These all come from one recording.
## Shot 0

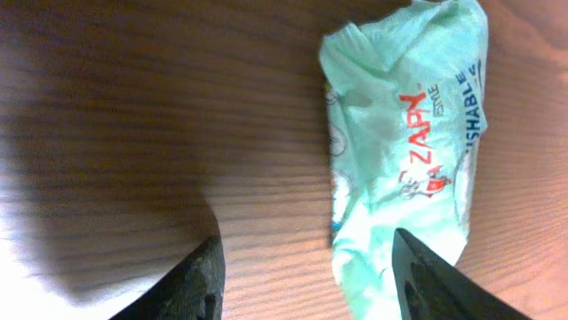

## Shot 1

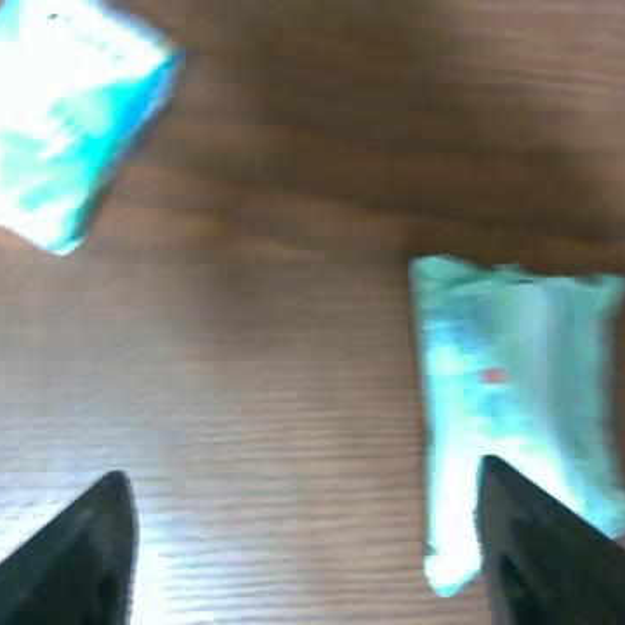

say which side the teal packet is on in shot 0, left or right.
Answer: right
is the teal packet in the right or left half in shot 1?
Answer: left
